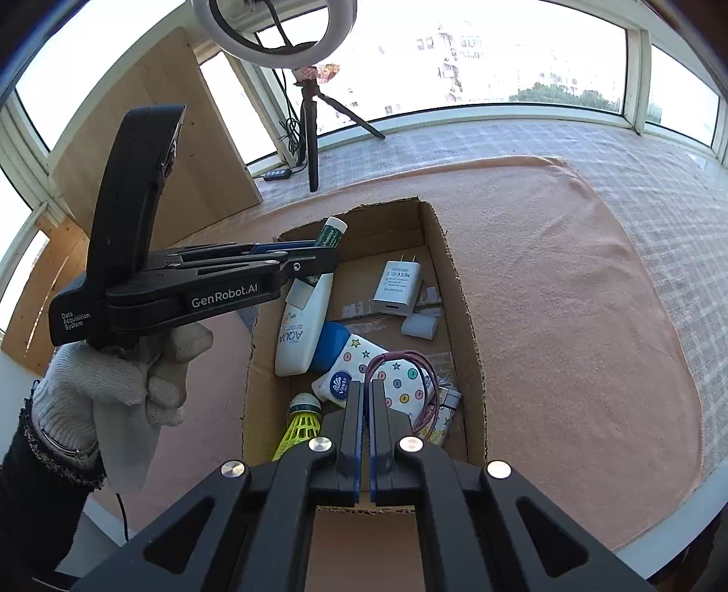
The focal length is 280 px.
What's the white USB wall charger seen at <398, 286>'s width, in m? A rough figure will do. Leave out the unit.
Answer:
0.04
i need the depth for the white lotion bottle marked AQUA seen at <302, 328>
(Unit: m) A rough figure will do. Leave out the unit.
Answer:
0.25
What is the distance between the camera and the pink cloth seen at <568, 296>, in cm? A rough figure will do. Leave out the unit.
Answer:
23
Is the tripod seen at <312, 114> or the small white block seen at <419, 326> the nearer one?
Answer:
small white block
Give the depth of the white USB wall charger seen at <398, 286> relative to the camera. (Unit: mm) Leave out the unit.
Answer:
254
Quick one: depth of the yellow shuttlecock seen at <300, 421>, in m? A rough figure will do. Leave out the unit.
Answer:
0.21
